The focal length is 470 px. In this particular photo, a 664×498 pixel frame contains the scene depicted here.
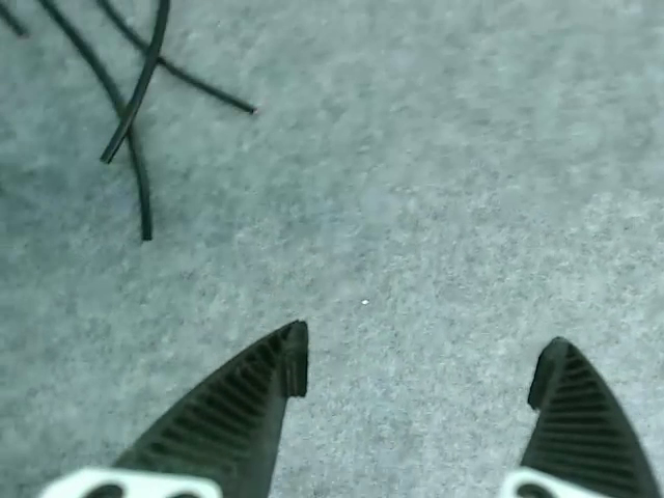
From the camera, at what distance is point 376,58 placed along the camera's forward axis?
0.650ft

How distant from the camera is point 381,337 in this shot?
212 mm

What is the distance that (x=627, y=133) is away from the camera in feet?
0.687

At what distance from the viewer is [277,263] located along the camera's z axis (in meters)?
0.205

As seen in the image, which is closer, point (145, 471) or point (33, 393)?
point (145, 471)

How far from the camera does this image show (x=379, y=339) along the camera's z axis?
8.33 inches

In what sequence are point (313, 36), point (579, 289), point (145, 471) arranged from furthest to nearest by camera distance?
point (579, 289) > point (313, 36) > point (145, 471)

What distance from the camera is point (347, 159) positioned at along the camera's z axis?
0.201m

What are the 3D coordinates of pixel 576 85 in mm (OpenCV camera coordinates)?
(101, -72, 205)

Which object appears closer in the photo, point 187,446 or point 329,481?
point 187,446

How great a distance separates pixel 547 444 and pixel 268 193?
0.485 feet

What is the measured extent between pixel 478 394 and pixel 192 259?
143mm

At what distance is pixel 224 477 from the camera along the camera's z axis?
7.8 centimetres

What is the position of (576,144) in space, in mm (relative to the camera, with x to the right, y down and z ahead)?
(103, -47, 208)

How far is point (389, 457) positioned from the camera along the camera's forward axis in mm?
217

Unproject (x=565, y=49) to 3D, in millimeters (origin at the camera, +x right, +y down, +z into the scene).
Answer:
(96, -87, 204)

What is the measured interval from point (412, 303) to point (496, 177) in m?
0.067

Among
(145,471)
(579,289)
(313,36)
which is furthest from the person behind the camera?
(579,289)

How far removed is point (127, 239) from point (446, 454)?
0.173 meters

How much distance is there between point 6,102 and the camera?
19.0 centimetres

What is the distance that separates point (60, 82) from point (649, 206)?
0.854ft

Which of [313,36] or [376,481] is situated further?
[376,481]

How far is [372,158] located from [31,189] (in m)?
0.143
